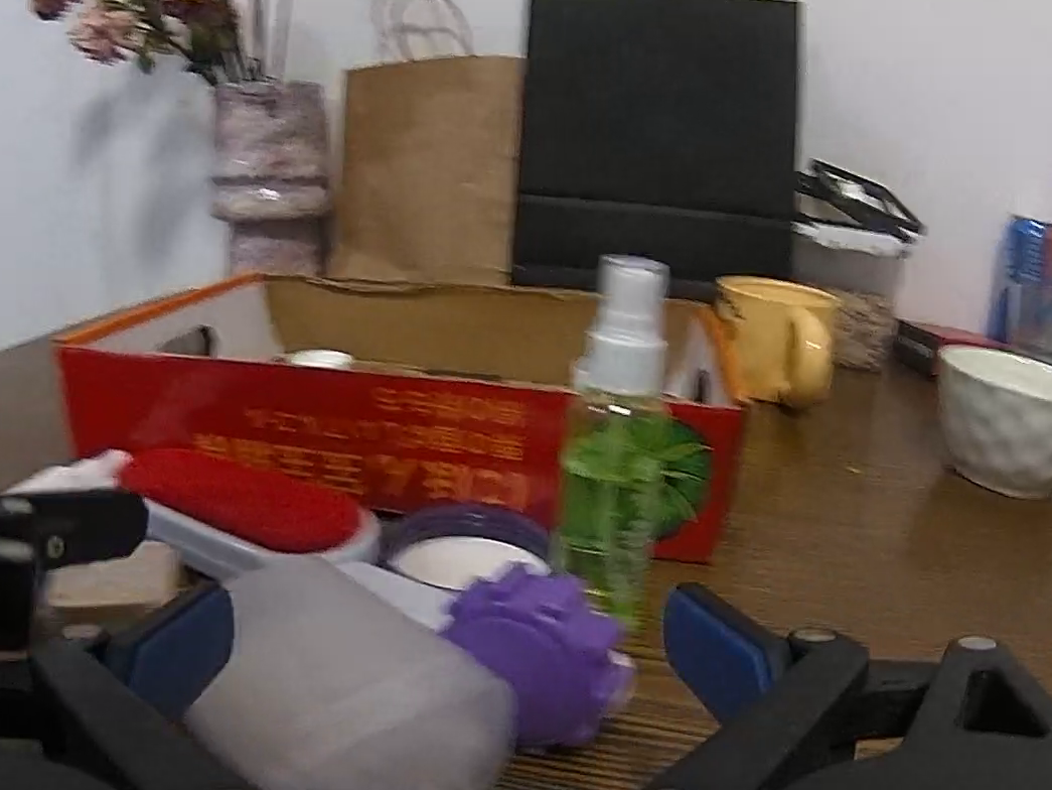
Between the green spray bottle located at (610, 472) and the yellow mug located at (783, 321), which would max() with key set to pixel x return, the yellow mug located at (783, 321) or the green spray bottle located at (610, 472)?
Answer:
the yellow mug
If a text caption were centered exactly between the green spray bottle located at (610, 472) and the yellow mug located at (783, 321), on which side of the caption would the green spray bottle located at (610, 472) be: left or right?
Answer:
left
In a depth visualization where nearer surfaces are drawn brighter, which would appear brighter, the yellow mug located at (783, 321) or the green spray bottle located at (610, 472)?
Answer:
the green spray bottle
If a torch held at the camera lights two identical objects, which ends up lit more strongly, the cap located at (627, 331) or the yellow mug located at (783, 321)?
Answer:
the cap
